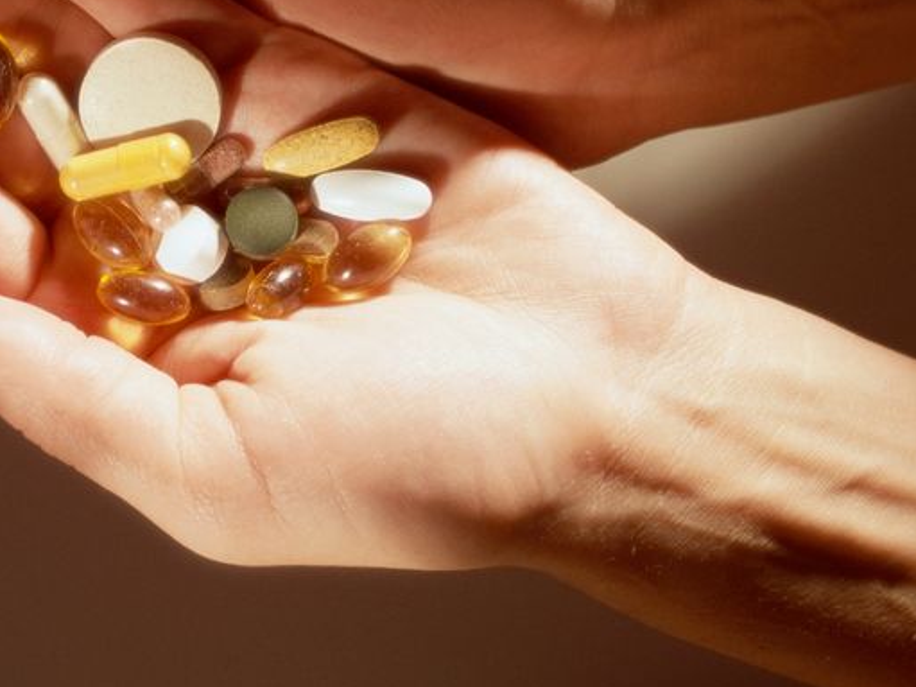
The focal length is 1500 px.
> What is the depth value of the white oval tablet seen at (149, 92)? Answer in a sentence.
As far as I can tell, the white oval tablet seen at (149, 92) is 23.1 centimetres from the camera.
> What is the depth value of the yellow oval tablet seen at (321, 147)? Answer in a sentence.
As far as I can tell, the yellow oval tablet seen at (321, 147) is 23.1 centimetres from the camera.
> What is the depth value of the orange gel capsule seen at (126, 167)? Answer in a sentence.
As far as I can tell, the orange gel capsule seen at (126, 167) is 22.3 centimetres from the camera.
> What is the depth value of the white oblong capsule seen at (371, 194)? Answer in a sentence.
As far as I can tell, the white oblong capsule seen at (371, 194) is 23.1 centimetres from the camera.
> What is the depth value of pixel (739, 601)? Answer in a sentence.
As far as I can tell, pixel (739, 601) is 22.0 centimetres from the camera.
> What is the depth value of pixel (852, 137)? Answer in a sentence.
As far as I can tell, pixel (852, 137) is 27.5 centimetres from the camera.
